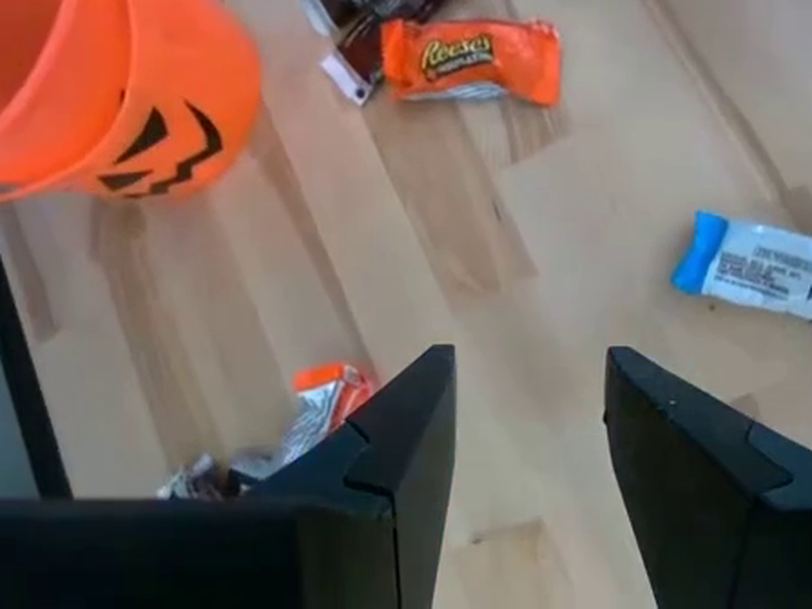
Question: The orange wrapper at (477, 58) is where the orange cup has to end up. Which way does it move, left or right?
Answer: right

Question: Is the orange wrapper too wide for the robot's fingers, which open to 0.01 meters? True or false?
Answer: True.

